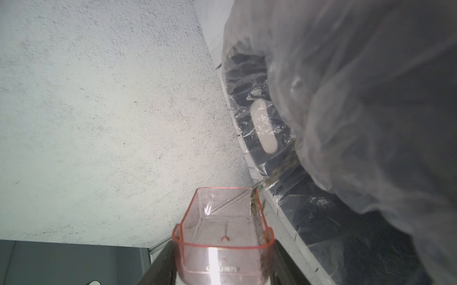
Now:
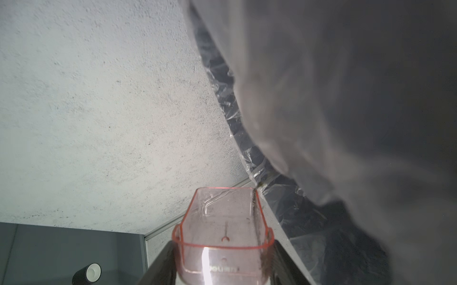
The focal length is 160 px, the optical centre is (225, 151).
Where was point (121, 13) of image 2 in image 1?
out of view
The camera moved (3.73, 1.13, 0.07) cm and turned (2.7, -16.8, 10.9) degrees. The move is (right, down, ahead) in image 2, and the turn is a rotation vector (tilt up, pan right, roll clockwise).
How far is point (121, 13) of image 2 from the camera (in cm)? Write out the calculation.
Same point in image 1: out of view, so can't triangulate
Estimated depth: about 23.5 cm
